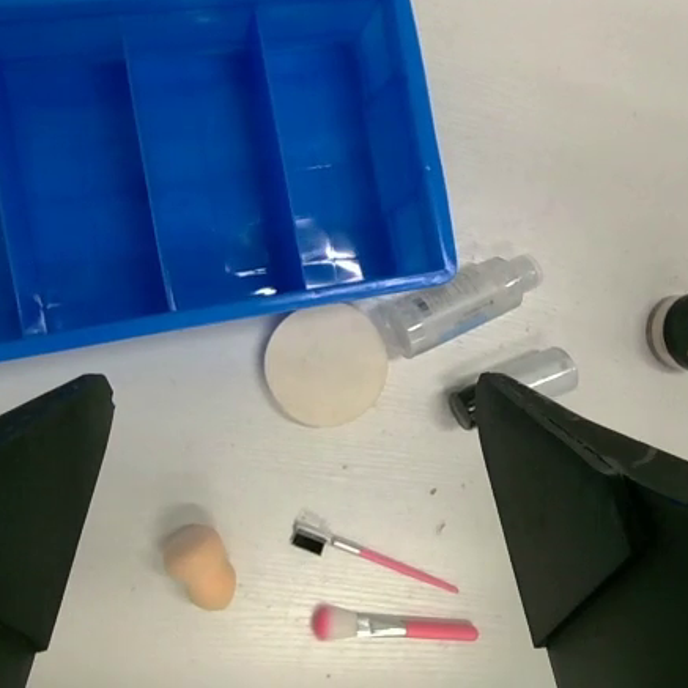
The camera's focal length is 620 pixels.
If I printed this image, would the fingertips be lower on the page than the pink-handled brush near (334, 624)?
no
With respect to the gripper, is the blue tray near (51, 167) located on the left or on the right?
left
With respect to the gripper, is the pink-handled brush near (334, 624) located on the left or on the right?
right
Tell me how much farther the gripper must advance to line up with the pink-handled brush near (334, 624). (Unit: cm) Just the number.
2
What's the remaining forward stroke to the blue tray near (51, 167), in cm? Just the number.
25
